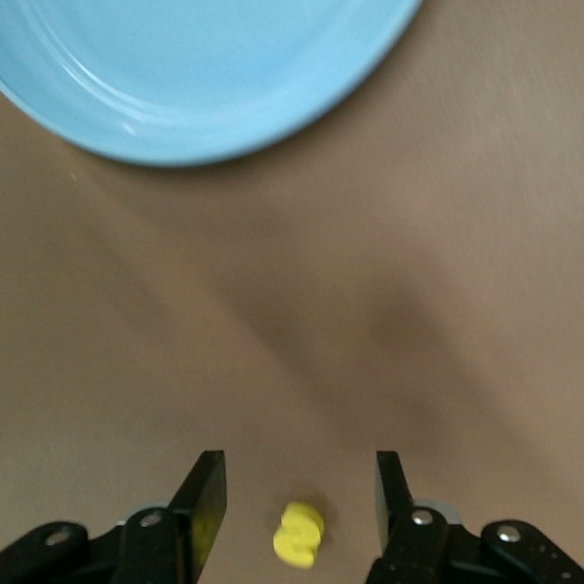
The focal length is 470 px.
Query: how much further forward from fingertips to the round mid-blue plate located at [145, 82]
In cm, please. Return JSON.
Result: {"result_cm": 3.2}
Query: The round mid-blue plate is on the left or the right of the end effector? Return JSON.
Result: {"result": "left"}
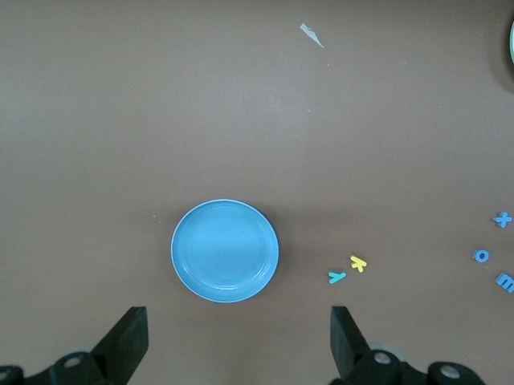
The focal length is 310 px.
Query: how much further forward from fingertips to the round mid-blue plate located at [223, 241]
In cm, please. Return JSON.
Result: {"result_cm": 41.7}
Query: The round mid-blue plate located at [223, 241] is on the left or the right of the end effector? Return JSON.
Result: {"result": "left"}
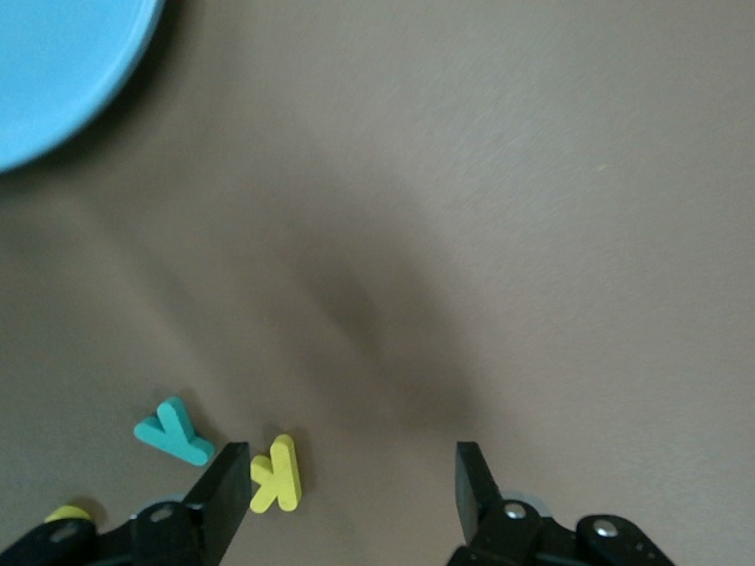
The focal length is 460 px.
Query: how much further forward from fingertips to the round mid-blue plate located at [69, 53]
In cm, please. Return JSON.
Result: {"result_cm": 2.0}
Query: The round mid-blue plate is on the left or the right of the end effector? Return JSON.
Result: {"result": "left"}
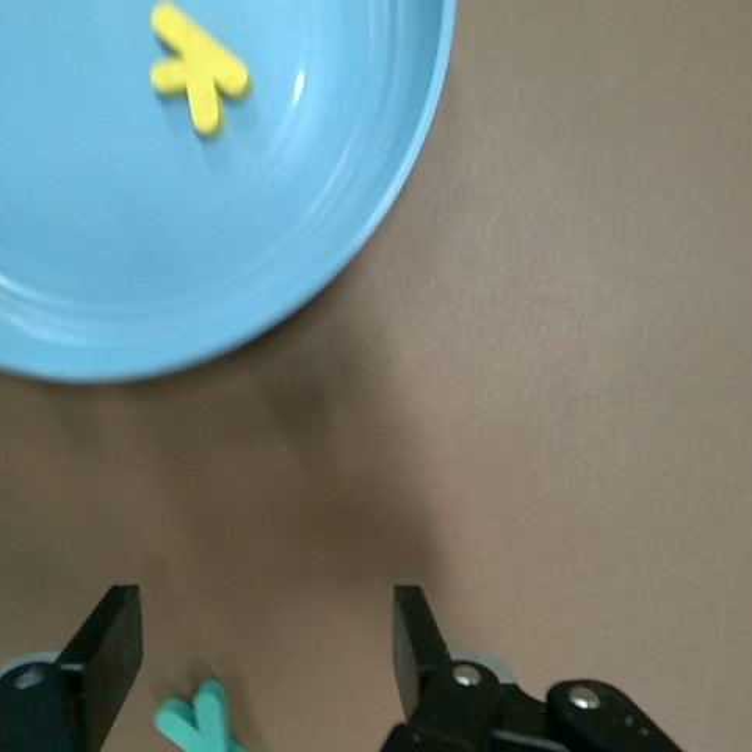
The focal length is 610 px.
Query: how much further forward from fingertips to the round mid-blue plate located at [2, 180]
In cm, please. Return JSON.
Result: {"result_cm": 3.0}
Query: The round mid-blue plate is on the left or the right of the end effector? Return JSON.
Result: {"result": "left"}
